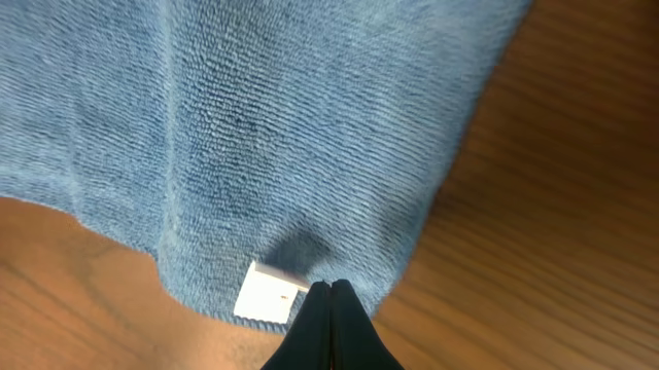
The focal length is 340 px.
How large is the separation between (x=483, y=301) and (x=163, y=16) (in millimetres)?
154

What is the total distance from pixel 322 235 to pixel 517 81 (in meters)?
0.082

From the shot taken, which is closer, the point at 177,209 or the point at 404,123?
the point at 404,123

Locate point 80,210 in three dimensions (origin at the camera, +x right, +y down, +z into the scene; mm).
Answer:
(-112, 12, 151)

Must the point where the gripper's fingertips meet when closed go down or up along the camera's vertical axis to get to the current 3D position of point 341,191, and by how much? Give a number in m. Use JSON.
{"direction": "up", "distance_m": 0.032}

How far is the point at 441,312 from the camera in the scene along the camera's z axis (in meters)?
0.127

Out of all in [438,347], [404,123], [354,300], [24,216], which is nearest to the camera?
[354,300]

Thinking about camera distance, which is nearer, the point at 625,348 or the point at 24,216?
the point at 625,348

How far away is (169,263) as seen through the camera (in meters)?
0.143

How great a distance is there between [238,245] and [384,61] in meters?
0.088

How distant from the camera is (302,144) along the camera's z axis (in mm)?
119

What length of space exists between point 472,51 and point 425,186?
4.4 centimetres

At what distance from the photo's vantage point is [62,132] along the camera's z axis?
142mm

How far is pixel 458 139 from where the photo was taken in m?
0.108

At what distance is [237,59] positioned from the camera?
0.113m

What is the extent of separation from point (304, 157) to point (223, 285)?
0.218ft

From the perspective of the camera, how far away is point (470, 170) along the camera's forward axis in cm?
11.0

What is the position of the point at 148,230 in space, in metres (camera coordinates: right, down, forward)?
(-0.079, 0.021, 0.147)

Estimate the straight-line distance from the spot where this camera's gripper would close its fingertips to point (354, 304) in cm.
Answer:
2.0

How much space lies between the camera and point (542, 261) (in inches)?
4.46

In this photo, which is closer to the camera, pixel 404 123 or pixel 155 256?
pixel 404 123

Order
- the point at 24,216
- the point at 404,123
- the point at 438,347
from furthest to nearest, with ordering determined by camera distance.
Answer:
the point at 24,216 > the point at 438,347 > the point at 404,123

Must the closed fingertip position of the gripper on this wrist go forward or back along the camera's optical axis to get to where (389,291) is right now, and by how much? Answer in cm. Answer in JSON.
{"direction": "forward", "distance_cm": 3.4}

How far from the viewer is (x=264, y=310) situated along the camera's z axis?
139 mm

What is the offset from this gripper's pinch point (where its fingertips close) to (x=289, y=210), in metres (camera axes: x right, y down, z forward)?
(-0.014, -0.025, 0.032)

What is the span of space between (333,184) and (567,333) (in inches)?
3.92

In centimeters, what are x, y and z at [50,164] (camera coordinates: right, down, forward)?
(-12.3, -0.8, 14.8)
